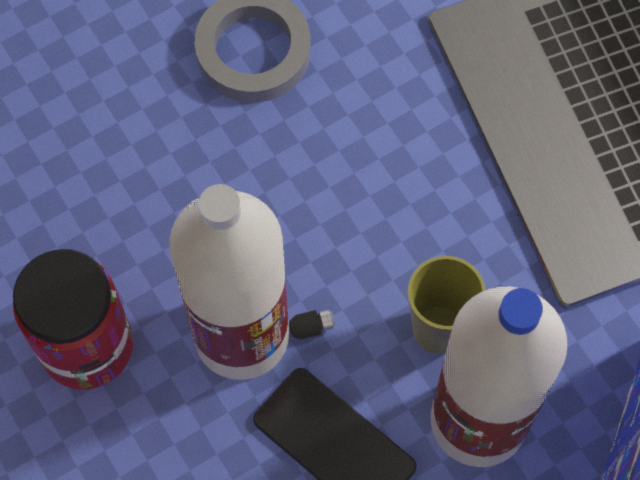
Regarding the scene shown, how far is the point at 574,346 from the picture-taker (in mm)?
1370

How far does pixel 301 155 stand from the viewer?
1441 mm

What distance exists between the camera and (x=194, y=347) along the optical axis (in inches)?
53.97

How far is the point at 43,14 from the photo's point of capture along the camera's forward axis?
4.918 ft

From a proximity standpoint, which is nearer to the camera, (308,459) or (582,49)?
(308,459)

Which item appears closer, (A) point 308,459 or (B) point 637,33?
(A) point 308,459

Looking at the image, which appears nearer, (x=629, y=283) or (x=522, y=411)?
(x=522, y=411)

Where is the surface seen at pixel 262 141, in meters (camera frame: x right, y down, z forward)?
(-0.056, -0.096, 1.447)

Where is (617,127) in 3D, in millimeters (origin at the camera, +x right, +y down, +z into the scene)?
(287, -109, 1437)

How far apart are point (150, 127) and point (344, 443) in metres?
0.37

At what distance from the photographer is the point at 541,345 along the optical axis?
1.09m

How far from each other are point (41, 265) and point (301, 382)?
0.26 meters

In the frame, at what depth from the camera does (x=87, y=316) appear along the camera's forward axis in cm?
122.8

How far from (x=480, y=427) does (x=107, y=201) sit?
441 mm

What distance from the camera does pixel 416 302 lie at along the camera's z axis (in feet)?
4.39

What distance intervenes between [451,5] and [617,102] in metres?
0.19

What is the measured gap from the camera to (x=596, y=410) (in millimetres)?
1348
